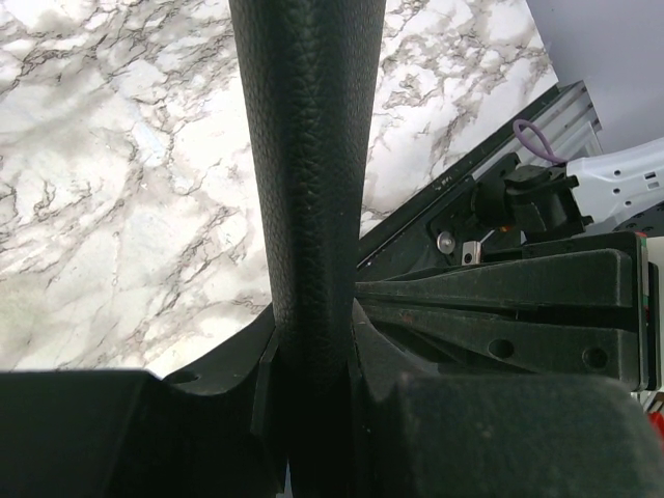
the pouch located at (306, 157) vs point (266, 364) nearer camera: the pouch located at (306, 157)
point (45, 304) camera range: 13.7 in
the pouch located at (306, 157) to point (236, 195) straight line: 14.8 in
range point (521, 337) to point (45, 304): 14.8 in
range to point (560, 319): 6.3 in
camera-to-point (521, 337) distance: 6.4 in
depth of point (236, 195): 16.6 in
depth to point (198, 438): 1.4 in
